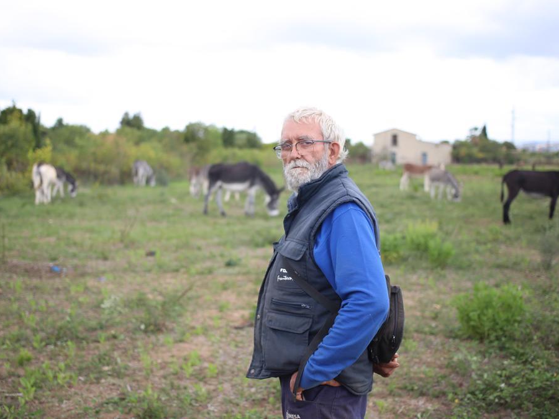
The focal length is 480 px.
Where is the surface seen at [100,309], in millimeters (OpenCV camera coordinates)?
(-2412, 1350, 6484)

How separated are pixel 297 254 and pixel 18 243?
31.5 feet

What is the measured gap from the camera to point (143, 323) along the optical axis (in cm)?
603

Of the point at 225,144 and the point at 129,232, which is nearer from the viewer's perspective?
the point at 129,232

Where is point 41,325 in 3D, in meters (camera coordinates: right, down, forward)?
(-2.83, 1.38, 5.70)

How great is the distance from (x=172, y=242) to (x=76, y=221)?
4.18 meters

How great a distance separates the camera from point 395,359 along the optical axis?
240cm

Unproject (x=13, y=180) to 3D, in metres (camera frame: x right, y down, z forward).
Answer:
(-10.57, -1.14, 19.01)

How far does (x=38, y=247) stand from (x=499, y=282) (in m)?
8.60

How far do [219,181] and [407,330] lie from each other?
1218 centimetres

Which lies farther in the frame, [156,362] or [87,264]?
[87,264]

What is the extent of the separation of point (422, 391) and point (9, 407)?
363 cm

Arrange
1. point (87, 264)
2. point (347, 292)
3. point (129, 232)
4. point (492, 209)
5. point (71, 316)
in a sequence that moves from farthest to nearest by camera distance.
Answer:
point (492, 209), point (129, 232), point (87, 264), point (71, 316), point (347, 292)

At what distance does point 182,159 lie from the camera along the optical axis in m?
36.7

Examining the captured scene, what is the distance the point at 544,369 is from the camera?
14.7ft

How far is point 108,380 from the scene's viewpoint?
15.3ft

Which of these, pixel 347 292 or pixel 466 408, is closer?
pixel 347 292

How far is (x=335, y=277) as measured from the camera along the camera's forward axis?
2.03 metres

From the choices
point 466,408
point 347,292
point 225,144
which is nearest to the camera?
point 347,292

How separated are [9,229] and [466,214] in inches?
510

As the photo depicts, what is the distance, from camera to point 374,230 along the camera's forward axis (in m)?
2.28

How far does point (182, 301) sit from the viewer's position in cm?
698

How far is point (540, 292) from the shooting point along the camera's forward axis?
697cm
